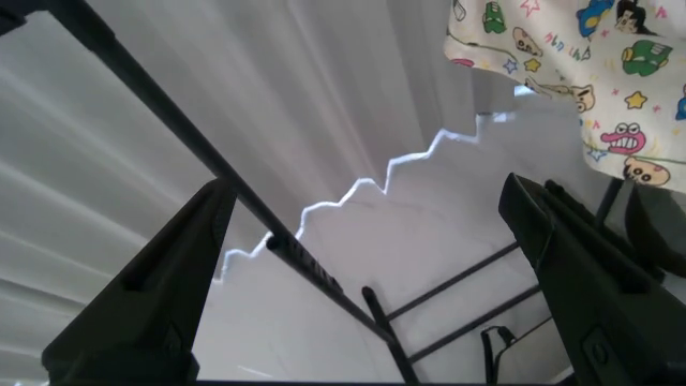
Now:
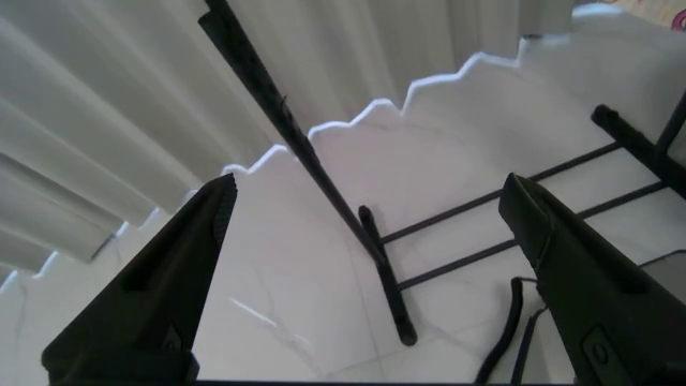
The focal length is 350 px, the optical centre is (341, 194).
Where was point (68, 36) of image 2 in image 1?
[85, 179]
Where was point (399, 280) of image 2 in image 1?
[408, 354]
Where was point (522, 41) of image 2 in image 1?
[478, 118]
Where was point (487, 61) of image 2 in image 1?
[450, 137]
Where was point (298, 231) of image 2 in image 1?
[309, 314]
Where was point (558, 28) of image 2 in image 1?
[505, 106]
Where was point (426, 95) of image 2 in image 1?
[403, 173]
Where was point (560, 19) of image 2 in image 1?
[505, 98]
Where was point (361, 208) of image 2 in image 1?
[364, 289]
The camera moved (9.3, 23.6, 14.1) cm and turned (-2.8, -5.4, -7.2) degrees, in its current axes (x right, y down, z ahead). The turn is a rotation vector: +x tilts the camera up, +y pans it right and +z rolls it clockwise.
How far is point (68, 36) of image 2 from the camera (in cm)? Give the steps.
Match in image 1: (85, 179)
Lens distortion: small
Without the rotation = (85, 179) rotated by (2.8, 5.4, 7.2) degrees = (136, 135)
Shift in y = 135 - 36 = 99 px
Pixels from centre = 135 - 194 = -59 px
Depth = (focal length · move down - pixels from centre · move ahead) / shift = (350 · 23.6 - (-59) · 14.1) / 99 = (8260 - (-831.9)) / 99 = 9091.9 / 99 = 91.8 cm
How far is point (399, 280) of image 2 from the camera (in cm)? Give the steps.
Match in image 1: (408, 354)
Lens distortion: small
Without the rotation = (408, 354) rotated by (2.8, 5.4, 7.2) degrees = (421, 346)
Shift in y = 346 - 280 = 66 px
Pixels from centre = 346 - 194 = 152 px
Depth = (focal length · move down - pixels from centre · move ahead) / shift = (350 · 23.6 - 152 · 14.1) / 66 = (8260 - 2143.2) / 66 = 6116.8 / 66 = 92.7 cm
